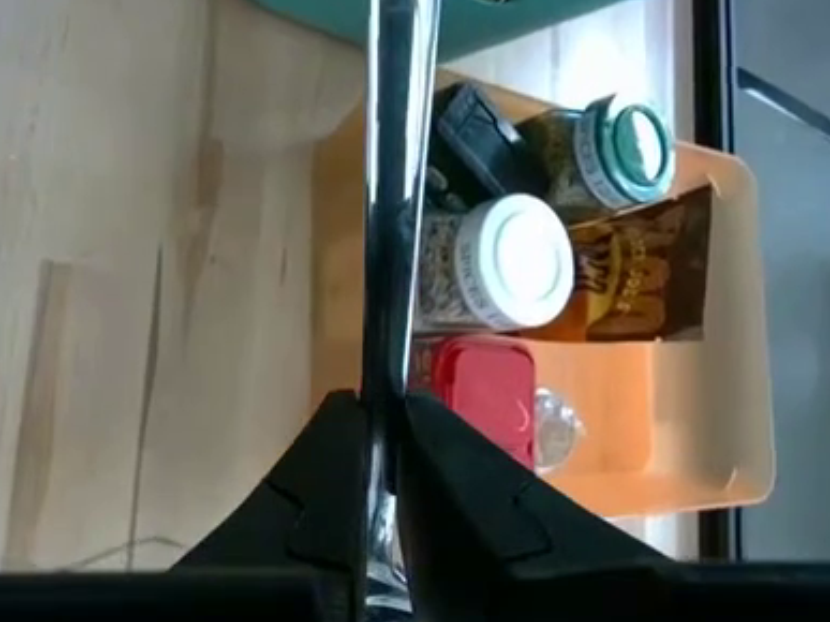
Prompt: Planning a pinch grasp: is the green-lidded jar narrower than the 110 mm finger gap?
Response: yes

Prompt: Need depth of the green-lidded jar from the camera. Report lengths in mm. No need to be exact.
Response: around 262 mm

